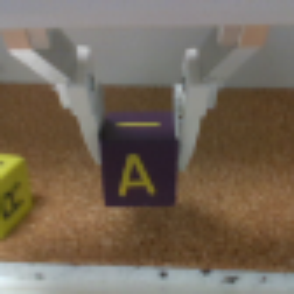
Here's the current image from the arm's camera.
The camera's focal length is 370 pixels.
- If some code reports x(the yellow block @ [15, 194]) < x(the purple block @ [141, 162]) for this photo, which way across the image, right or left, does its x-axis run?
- right
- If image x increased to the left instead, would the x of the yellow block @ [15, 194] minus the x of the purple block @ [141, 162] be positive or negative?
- positive
